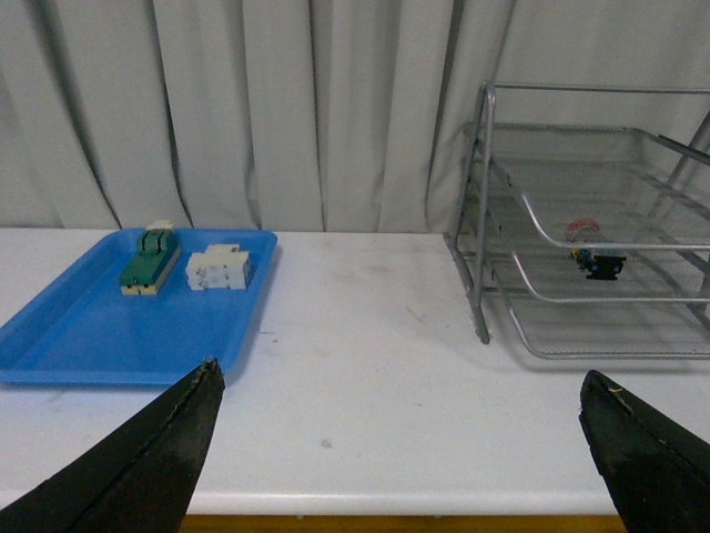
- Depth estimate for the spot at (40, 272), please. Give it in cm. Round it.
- I'd estimate 62 cm.
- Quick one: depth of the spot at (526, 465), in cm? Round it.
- Maybe 38 cm.
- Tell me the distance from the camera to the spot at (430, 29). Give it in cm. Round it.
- The camera is 57 cm from the spot at (430, 29).
